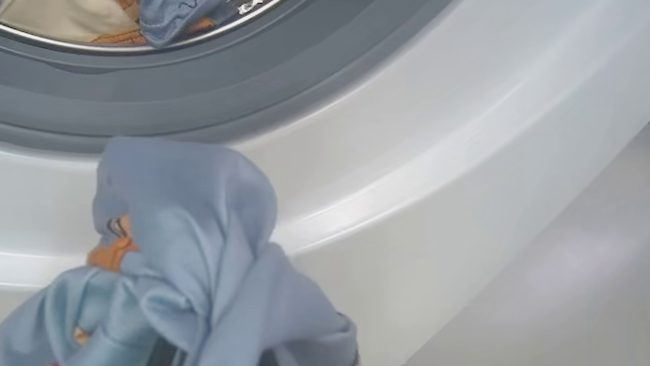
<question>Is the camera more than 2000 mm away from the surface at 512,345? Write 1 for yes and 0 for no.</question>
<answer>0</answer>
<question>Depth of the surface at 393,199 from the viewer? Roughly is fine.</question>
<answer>The z-distance from the camera to the surface at 393,199 is 270 mm.</answer>
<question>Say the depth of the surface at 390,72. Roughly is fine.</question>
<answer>Looking through the camera, the surface at 390,72 is about 234 mm away.</answer>
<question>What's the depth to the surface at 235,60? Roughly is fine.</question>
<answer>The distance from the camera to the surface at 235,60 is 229 mm.</answer>
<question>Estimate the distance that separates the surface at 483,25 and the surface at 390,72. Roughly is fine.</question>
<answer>From the surface at 483,25 to the surface at 390,72 it is 43 mm.</answer>
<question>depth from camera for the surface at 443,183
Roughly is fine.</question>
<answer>The surface at 443,183 has a depth from the camera of 268 mm.</answer>
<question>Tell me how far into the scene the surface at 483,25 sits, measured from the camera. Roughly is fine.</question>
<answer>The distance from the camera to the surface at 483,25 is 234 mm.</answer>
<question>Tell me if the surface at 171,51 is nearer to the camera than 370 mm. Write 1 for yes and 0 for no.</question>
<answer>1</answer>
